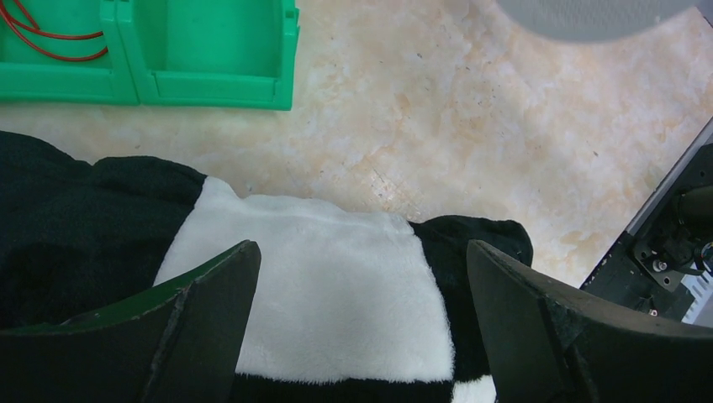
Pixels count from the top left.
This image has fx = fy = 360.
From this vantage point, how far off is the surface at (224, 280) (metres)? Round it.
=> Its depth is about 0.11 metres.
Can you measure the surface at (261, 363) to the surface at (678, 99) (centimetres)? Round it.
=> They're about 58 centimetres apart.
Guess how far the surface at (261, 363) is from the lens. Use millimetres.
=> About 152 millimetres from the camera.
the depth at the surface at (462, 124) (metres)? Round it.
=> Around 0.39 metres.
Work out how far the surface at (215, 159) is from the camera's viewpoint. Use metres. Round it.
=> I'd say 0.32 metres.
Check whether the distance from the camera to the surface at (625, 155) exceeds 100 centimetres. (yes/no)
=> no
